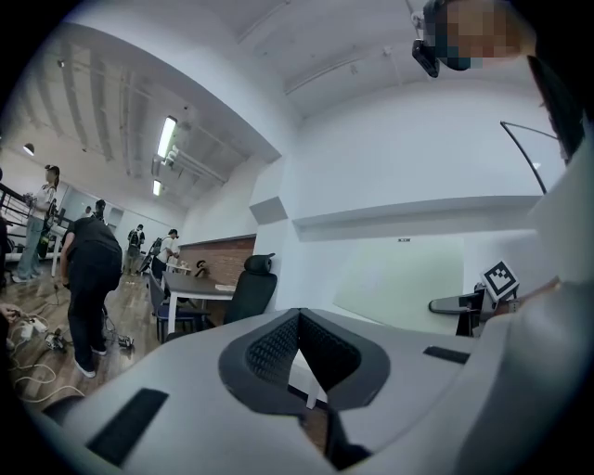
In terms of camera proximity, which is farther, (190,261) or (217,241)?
(190,261)

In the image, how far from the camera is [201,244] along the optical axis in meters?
2.879

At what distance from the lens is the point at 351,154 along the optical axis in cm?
101.4

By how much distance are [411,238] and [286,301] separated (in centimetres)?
99.1

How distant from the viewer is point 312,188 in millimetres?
1151

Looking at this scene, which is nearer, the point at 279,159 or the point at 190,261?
the point at 279,159

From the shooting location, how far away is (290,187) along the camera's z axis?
3.980 ft

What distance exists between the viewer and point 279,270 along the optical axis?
105.4 centimetres

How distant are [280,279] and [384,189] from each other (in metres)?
0.957

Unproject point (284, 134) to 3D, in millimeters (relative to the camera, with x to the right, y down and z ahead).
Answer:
(-129, -1126, 1314)

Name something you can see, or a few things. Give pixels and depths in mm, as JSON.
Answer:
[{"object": "black office chair", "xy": [256, 288], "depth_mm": 929}]

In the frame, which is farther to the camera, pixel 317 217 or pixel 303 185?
pixel 303 185

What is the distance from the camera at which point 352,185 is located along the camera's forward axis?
0.936 m

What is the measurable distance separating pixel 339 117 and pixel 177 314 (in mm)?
2652

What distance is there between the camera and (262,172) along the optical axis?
1408 mm

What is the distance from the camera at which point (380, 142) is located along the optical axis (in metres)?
0.882

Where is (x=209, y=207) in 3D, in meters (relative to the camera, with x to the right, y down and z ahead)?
(-2.019, -0.705, 2.910)

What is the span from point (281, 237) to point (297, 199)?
1.184ft
